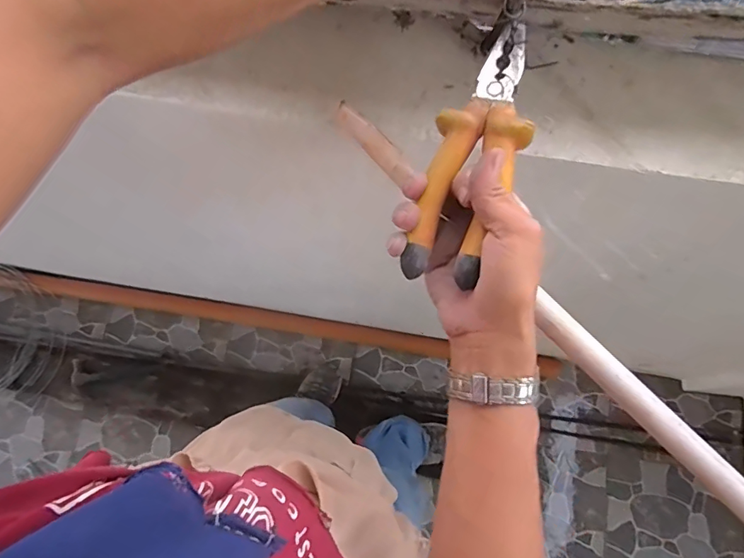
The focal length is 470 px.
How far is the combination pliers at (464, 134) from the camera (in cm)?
32.9
